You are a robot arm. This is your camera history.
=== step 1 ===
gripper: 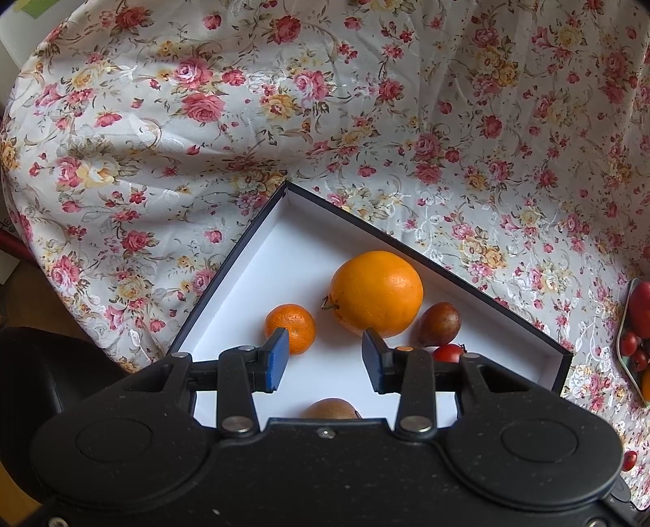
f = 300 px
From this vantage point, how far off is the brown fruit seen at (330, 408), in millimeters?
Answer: 202 mm
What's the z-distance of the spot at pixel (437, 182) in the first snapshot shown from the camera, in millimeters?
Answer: 306 mm
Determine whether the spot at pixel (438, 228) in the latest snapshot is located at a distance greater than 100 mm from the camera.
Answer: yes
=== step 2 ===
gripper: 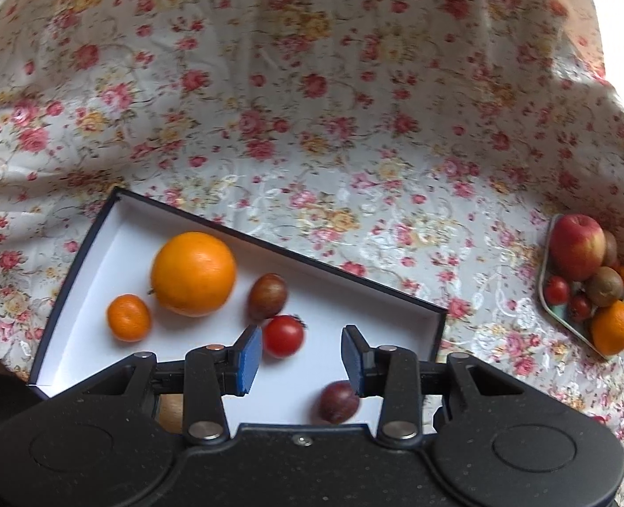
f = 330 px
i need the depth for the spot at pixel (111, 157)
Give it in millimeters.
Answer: 254 mm
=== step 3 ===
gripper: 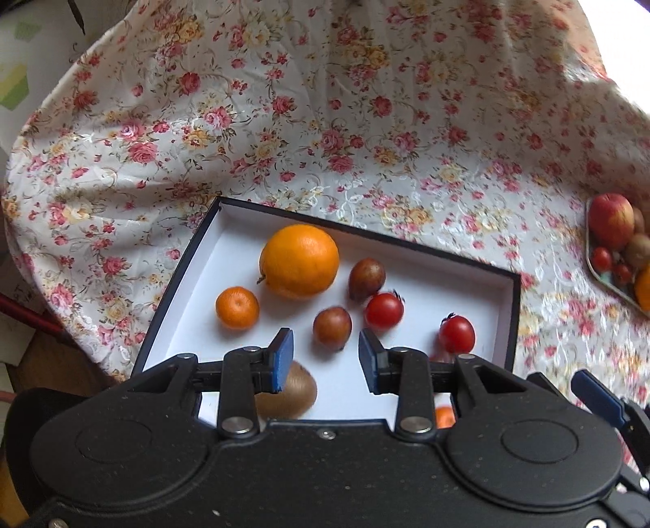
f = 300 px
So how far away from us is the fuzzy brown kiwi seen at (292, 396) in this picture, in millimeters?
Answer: 220 mm
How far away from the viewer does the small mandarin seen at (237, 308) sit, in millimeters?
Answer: 260 mm
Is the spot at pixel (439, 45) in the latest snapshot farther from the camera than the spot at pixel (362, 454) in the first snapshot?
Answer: yes
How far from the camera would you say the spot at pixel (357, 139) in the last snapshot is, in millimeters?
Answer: 346 mm
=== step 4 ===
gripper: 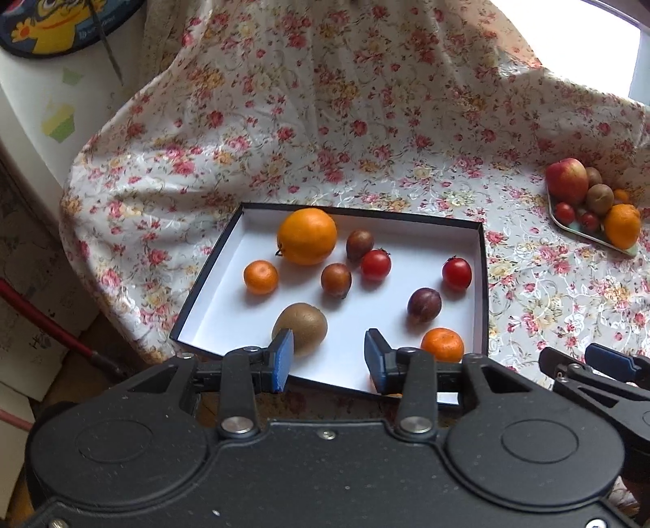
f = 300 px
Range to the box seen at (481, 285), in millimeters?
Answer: 292 mm
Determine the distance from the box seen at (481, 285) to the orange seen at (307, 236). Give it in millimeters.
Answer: 197 mm
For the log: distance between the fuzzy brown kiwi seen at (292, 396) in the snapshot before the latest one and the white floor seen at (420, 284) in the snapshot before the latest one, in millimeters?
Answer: 162 mm
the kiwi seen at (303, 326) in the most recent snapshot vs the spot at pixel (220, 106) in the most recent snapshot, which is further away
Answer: the spot at pixel (220, 106) in the most recent snapshot
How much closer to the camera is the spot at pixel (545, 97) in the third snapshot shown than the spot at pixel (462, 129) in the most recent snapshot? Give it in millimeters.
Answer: 162 mm
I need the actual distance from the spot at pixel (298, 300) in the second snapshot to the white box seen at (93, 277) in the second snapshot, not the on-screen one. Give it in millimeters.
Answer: 205 mm
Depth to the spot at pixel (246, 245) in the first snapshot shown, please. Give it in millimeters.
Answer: 247 mm
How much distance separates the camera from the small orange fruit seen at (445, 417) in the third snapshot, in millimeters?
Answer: 212 mm
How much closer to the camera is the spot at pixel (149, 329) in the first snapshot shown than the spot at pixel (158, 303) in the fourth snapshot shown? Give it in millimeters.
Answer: 116 mm
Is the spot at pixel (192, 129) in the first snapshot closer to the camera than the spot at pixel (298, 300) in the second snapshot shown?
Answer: yes
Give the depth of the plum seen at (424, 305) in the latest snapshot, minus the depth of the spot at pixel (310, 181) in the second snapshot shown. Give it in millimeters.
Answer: -51 mm
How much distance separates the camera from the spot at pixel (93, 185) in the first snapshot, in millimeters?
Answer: 163 mm
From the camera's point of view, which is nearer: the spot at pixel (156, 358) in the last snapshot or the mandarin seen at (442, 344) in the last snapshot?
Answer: the mandarin seen at (442, 344) in the last snapshot
